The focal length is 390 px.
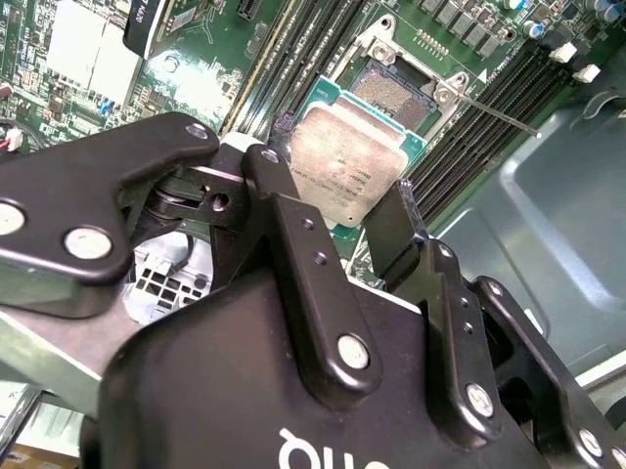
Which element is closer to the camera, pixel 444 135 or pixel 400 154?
pixel 400 154

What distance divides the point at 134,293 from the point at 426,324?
0.883 ft

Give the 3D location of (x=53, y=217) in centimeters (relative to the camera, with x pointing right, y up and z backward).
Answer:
(-4.1, 0.3, -6.1)

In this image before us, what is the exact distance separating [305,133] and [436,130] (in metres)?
0.139

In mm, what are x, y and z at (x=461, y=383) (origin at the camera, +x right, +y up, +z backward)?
(29, -29, -73)

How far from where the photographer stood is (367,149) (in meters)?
0.142

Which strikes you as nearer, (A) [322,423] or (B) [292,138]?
(A) [322,423]

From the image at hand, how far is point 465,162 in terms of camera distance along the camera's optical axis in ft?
0.849

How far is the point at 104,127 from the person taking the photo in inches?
9.74

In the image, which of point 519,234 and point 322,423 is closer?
point 322,423

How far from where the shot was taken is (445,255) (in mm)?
122

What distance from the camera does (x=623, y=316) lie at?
0.523 ft

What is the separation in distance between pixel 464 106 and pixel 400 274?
15.6 cm

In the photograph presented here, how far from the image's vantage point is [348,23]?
210mm

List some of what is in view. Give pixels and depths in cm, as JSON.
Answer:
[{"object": "cpu", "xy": [348, 162], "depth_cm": 14.5}]

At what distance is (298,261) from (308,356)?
0.020m

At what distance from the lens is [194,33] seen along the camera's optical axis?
21.4cm

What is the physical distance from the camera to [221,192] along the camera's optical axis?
10.7cm
